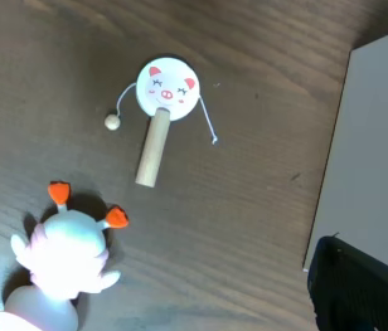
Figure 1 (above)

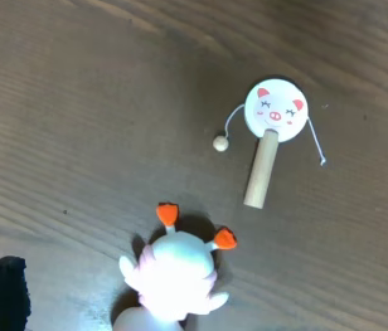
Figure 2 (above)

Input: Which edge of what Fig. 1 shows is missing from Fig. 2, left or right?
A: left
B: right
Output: B: right
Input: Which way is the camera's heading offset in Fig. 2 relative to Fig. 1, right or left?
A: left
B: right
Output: A: left
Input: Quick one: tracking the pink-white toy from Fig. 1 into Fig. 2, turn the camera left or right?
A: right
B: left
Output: A: right
